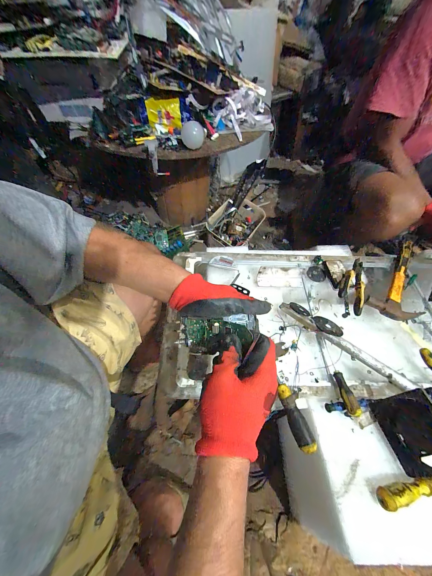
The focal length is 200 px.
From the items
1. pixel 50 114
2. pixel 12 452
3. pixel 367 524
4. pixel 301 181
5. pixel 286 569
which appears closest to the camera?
pixel 12 452

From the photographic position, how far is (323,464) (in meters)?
0.38

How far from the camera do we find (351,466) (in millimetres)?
374

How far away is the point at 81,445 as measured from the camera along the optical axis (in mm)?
269

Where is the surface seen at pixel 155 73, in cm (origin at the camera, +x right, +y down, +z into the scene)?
(-16.8, -59.6, 55.3)

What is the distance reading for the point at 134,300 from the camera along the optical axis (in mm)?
397

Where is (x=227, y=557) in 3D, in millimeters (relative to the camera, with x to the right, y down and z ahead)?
(8, 198, 147)

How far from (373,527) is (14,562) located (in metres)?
0.48

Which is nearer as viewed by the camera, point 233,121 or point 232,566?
point 232,566

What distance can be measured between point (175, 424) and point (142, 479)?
0.14 meters

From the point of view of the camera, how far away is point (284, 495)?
532mm

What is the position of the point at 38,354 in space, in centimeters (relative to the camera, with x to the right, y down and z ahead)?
(-23.8, 8.9, 26.6)

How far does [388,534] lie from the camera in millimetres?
320

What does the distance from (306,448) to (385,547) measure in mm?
156

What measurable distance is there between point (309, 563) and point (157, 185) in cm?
130.6

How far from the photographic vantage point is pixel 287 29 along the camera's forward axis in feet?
3.42

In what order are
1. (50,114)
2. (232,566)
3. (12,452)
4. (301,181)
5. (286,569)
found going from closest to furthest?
(232,566), (12,452), (286,569), (50,114), (301,181)

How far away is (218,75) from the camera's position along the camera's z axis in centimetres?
61.6

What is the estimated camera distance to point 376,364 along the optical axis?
0.44m

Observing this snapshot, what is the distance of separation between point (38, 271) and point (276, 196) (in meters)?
1.29

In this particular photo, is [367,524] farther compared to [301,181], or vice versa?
[301,181]

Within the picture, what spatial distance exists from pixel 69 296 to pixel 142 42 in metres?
0.80

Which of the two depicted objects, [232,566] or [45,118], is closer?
[232,566]
